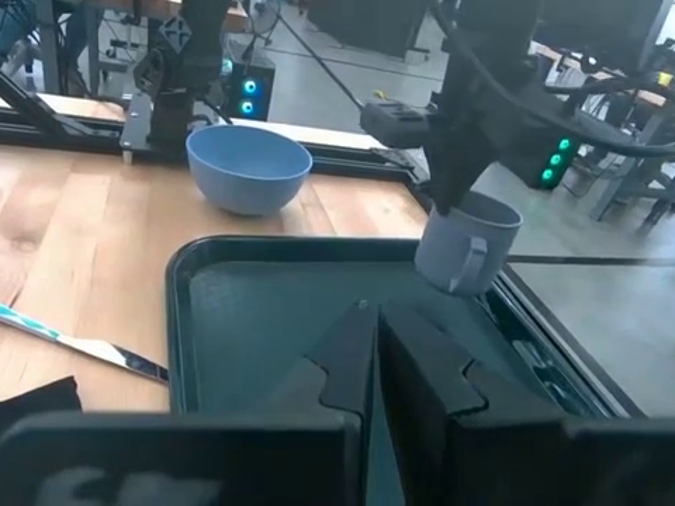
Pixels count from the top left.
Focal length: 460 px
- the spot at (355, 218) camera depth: 62.1 cm
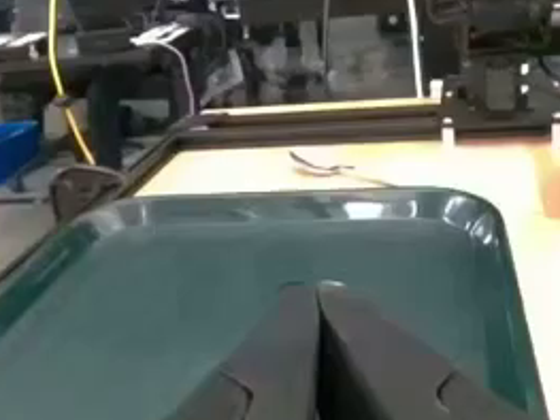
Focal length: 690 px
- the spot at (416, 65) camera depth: 96.7 cm
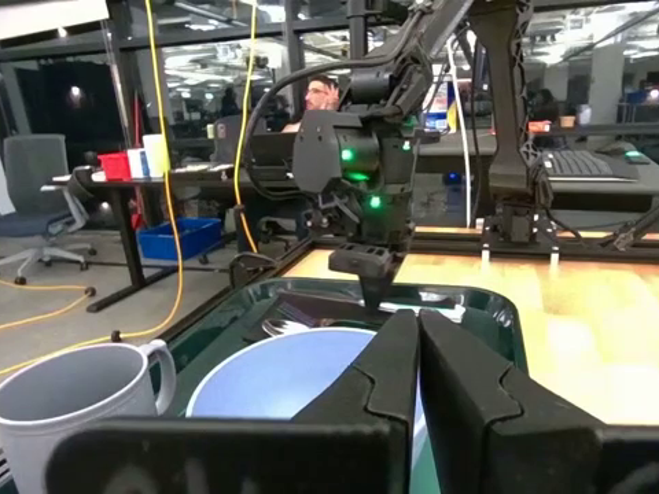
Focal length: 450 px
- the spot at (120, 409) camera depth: 28.0 cm
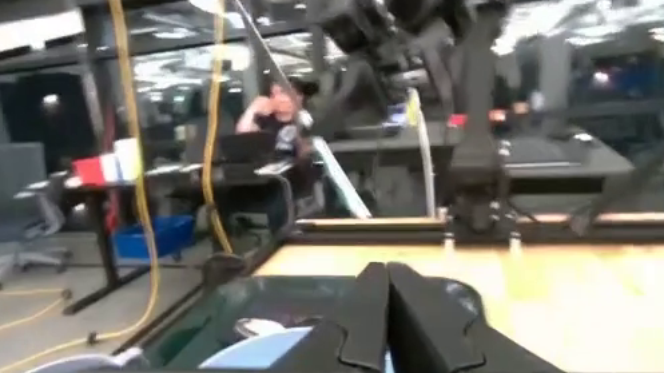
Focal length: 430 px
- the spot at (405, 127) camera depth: 121.6 cm
